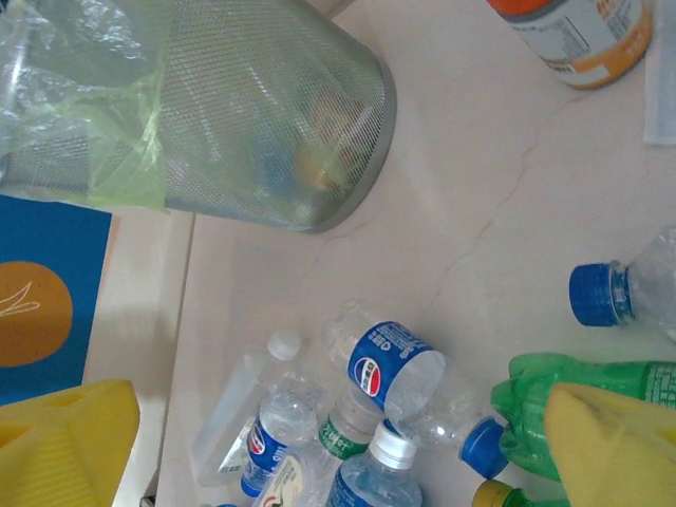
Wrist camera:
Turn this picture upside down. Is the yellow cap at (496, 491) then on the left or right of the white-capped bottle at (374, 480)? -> Left.
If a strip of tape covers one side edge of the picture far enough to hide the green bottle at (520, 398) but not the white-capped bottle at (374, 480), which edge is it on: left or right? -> Right.
